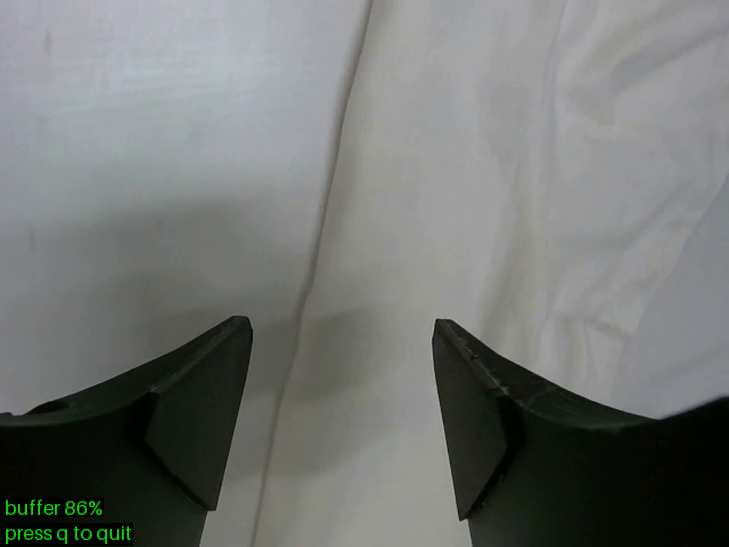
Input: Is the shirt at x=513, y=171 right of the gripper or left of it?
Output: Right
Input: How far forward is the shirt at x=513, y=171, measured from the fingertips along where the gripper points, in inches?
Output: About 4.2 in
